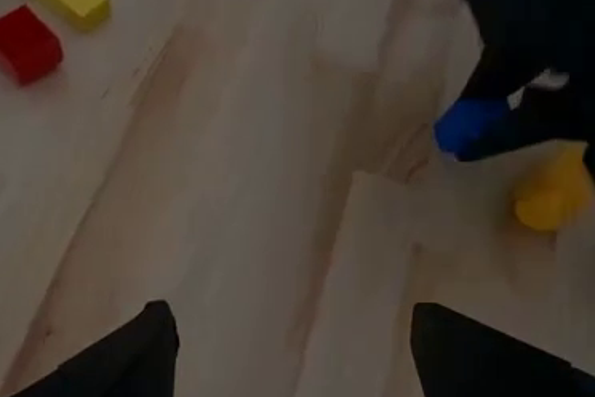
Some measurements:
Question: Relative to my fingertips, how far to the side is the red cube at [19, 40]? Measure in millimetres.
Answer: Left 144 millimetres.

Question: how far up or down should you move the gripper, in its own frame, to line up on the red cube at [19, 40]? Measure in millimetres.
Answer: Up 60 millimetres.

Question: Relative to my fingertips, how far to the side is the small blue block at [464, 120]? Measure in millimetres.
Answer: Right 114 millimetres.

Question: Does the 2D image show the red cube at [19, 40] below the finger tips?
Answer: No.

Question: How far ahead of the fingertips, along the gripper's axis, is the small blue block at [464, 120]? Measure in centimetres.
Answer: 21.4 centimetres.

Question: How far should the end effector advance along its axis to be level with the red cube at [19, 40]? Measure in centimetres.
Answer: 21.6 centimetres.

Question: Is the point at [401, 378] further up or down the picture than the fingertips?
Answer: Down.

